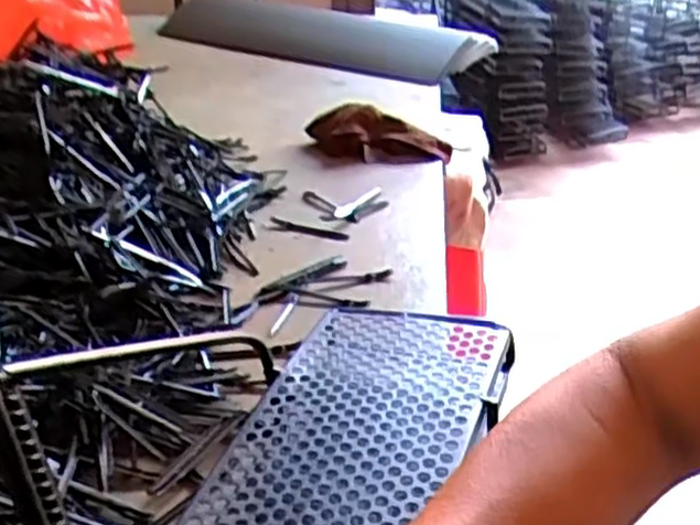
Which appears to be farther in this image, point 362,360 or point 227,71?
point 227,71

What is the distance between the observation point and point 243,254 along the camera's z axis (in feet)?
2.764

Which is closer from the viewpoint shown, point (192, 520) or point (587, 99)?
point (192, 520)

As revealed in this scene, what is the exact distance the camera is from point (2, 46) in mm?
1175

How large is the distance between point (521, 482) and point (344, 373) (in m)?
0.254

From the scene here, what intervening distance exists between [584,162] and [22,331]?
5.942 feet

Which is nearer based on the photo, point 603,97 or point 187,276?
point 187,276

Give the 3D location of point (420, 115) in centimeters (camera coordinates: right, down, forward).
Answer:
(10.9, -22.8, 127.3)

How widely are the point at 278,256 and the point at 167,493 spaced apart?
1.032 ft

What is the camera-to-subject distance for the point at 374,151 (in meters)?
1.011

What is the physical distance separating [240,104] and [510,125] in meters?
1.105

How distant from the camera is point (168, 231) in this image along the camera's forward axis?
2.659ft

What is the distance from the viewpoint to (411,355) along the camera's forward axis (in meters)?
0.576

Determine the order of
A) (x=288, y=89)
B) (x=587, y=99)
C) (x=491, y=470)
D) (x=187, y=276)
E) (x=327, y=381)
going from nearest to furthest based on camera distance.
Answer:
(x=491, y=470), (x=327, y=381), (x=187, y=276), (x=288, y=89), (x=587, y=99)

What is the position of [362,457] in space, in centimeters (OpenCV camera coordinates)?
(0.7, 11.6, 49.0)

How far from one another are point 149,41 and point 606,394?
1177 mm

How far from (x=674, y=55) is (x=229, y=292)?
2.272m

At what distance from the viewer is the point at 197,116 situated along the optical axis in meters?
1.210

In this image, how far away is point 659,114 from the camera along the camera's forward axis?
2.435 metres

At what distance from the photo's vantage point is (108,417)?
607 mm

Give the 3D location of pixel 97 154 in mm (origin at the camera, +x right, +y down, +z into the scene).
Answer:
(-253, -108, 837)

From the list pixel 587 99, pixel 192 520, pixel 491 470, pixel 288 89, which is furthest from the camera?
pixel 587 99

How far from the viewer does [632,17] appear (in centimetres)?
258.1
